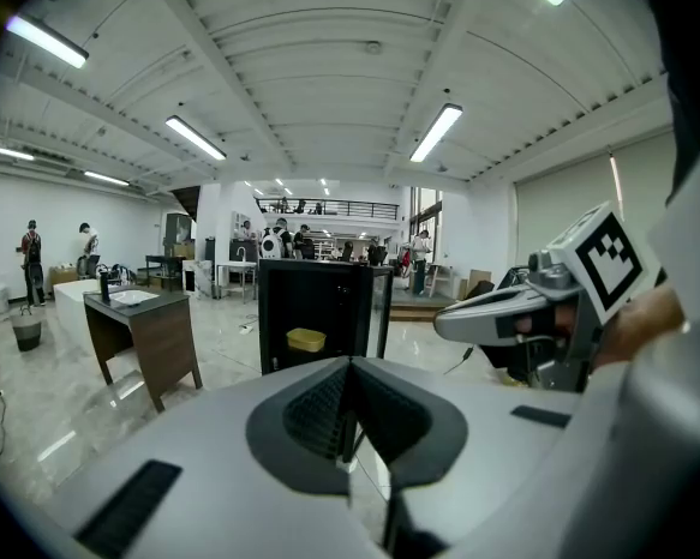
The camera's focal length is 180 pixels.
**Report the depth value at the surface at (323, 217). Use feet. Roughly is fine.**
15 feet

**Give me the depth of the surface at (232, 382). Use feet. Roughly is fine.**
4 feet

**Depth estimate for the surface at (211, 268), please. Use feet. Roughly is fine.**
11 feet

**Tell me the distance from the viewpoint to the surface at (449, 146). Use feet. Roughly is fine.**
7 feet

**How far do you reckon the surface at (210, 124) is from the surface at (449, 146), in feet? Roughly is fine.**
12 feet

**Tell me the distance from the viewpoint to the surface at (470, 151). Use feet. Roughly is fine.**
7 feet

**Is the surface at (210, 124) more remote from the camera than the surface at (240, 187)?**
no

